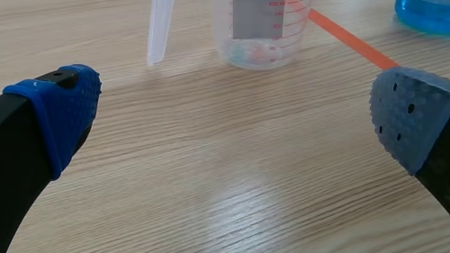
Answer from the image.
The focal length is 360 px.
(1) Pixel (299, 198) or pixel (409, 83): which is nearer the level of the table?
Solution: Pixel (299, 198).
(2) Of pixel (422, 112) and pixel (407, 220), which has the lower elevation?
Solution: Pixel (407, 220).
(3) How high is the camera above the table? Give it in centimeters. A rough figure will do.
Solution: 17 cm.
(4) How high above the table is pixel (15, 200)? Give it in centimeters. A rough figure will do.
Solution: 10 cm.
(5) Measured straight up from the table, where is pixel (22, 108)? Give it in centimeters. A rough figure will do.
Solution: 11 cm.
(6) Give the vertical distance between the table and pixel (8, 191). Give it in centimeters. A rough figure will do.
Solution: 10 cm.
